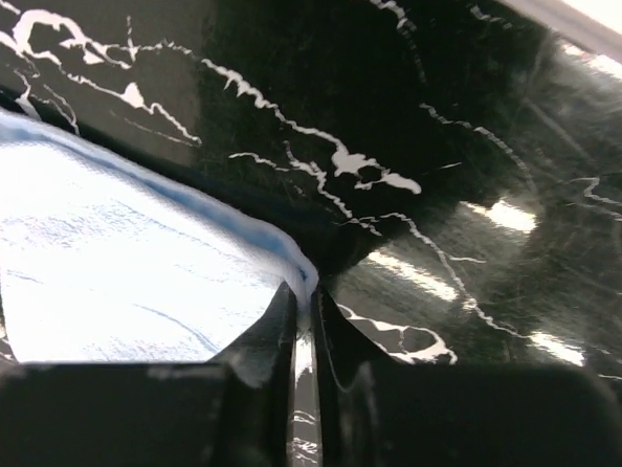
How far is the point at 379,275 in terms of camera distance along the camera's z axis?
0.471ft

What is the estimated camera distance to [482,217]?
0.12 meters

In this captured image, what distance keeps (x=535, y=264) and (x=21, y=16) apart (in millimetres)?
169

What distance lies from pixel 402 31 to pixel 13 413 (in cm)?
9.6

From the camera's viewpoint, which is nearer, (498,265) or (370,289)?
(498,265)

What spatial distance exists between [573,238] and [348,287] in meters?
0.07

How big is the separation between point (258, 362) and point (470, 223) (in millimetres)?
74

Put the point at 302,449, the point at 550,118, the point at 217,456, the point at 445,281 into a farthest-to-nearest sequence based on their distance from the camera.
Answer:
the point at 302,449
the point at 445,281
the point at 550,118
the point at 217,456

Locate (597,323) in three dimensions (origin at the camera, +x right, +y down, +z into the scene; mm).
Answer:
(90, 28, 127)

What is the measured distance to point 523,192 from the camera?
0.11 meters

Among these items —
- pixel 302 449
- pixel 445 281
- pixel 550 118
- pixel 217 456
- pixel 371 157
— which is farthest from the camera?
pixel 302 449

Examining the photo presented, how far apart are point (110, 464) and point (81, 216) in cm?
15.4

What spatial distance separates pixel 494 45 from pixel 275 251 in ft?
0.29

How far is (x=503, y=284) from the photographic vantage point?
12.9 centimetres

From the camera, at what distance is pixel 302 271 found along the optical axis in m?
0.15

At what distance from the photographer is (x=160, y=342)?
20.4cm

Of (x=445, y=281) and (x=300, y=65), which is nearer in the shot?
(x=300, y=65)

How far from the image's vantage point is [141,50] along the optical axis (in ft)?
0.38

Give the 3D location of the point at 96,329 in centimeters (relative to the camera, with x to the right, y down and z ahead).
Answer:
(-11.2, 5.0, 21.2)

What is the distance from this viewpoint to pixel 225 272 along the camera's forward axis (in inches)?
6.24

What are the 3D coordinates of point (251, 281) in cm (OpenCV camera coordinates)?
(-2.3, 1.8, 15.7)

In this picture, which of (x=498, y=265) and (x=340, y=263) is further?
(x=340, y=263)

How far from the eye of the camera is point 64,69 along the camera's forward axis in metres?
0.13
